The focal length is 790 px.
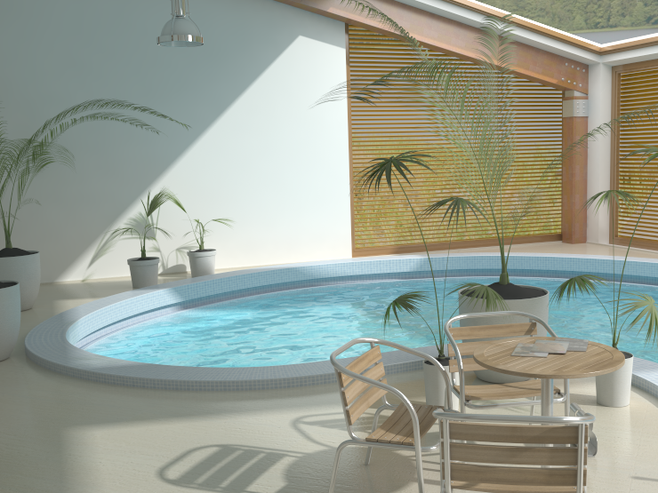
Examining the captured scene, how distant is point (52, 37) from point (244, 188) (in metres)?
3.27

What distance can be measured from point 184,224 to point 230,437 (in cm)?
715

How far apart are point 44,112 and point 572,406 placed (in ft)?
28.5

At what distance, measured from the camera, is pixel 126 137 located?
36.9ft

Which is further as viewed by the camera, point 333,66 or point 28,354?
point 333,66

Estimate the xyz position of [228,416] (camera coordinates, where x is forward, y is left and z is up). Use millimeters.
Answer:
(5186, 653, -1113)

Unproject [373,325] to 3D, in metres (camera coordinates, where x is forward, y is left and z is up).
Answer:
(8.89, -0.50, -0.90)

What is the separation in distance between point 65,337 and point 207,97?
204 inches

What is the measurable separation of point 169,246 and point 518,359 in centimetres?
861

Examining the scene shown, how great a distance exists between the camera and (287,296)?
10941 mm

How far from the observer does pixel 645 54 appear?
12.0m

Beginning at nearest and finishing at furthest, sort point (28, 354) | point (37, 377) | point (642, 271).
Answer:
point (37, 377) < point (28, 354) < point (642, 271)

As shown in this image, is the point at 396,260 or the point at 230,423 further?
the point at 396,260

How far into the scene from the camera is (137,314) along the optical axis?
9.56 metres

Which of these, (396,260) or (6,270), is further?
(396,260)

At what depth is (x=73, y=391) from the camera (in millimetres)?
5905

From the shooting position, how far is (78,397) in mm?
5743

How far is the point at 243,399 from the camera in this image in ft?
18.2

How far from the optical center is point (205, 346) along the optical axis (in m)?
8.20

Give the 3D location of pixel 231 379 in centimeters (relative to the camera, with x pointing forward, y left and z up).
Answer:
(575, 70, -97)

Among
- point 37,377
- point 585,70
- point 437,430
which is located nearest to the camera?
point 437,430

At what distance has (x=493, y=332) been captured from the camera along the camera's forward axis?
14.9ft

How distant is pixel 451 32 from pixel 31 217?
6.80 metres
